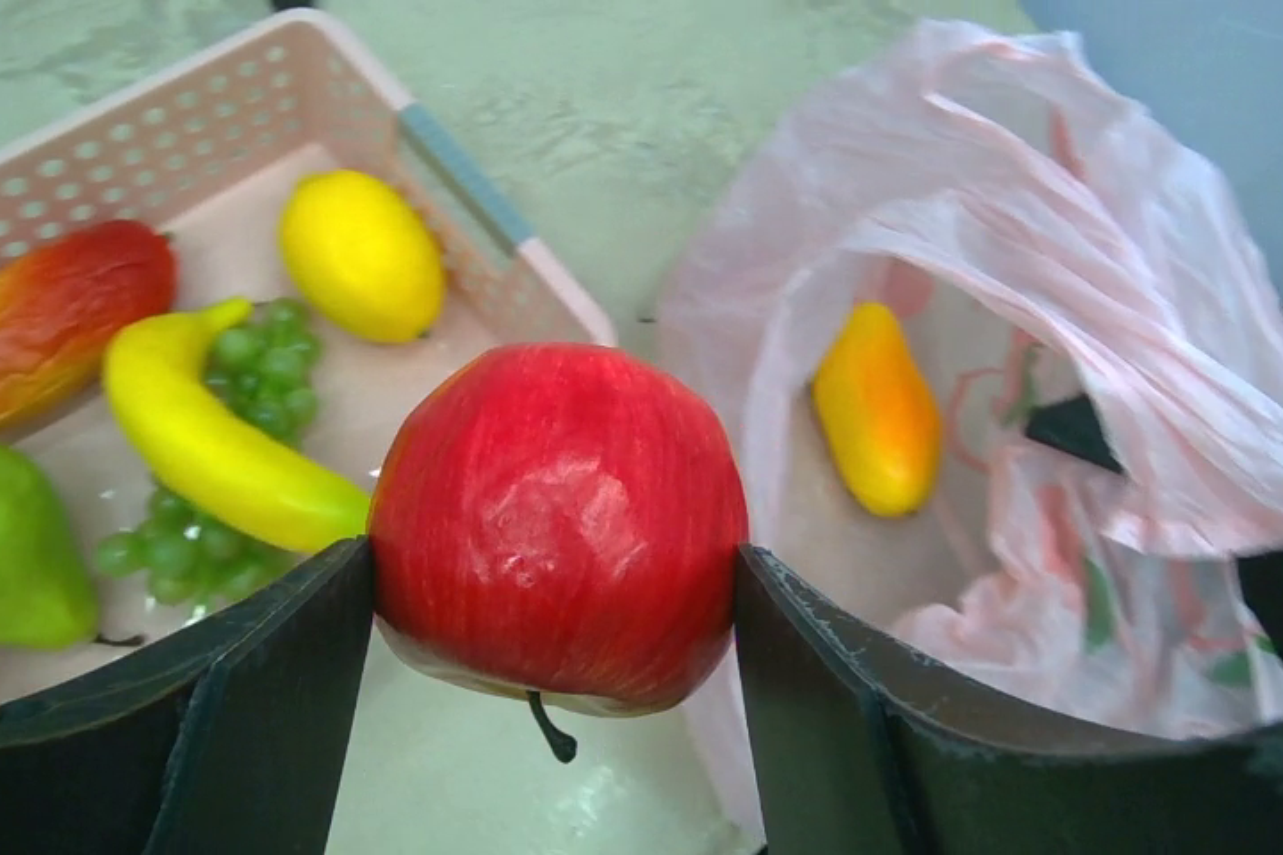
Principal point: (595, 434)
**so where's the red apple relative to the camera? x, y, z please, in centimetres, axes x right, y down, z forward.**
-0.6, 1.3, 12.2

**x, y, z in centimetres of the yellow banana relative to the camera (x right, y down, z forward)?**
-13.6, 0.1, 27.0

